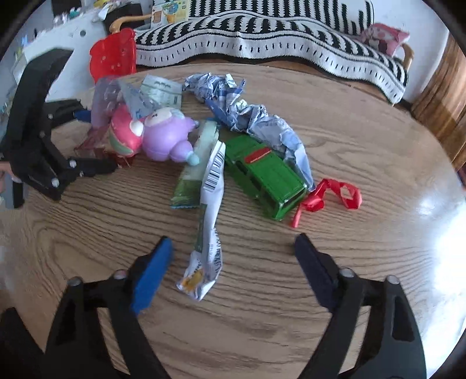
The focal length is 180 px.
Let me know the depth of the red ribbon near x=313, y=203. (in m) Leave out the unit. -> 0.128
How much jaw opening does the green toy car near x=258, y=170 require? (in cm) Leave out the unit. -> 3.8
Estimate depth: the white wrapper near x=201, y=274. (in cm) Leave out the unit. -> 10.9
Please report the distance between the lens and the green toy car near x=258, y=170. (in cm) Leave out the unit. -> 12.5
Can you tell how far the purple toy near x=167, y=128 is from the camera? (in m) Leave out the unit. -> 0.121
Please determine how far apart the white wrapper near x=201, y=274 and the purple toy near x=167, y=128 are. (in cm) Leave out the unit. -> 10.6
